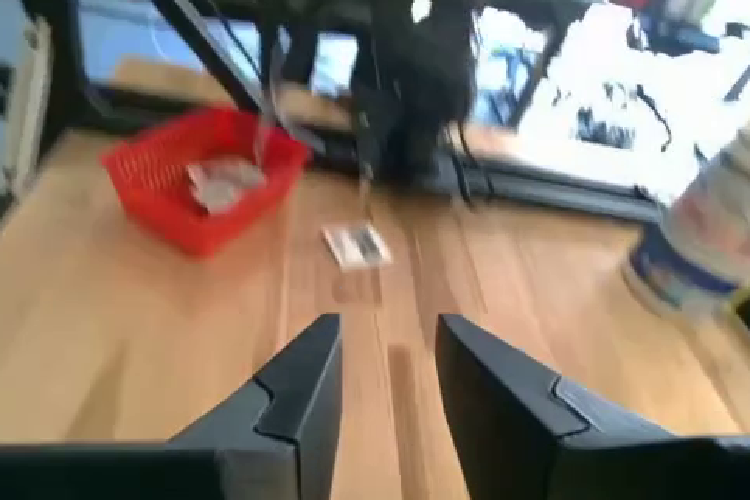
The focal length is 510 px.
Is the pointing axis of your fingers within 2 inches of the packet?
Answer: No
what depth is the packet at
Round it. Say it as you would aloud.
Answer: Nineteen inches
